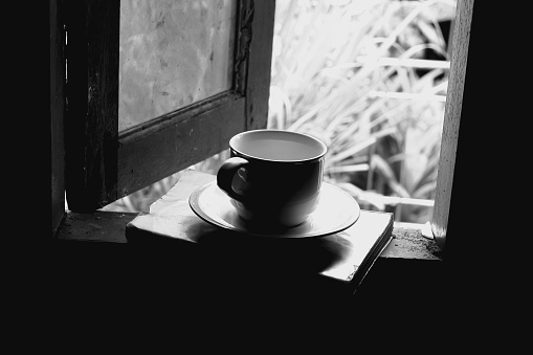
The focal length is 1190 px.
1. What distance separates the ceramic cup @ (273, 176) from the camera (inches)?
39.3in
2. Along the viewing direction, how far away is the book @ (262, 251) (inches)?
40.1in
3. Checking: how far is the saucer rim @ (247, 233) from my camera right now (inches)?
39.7in
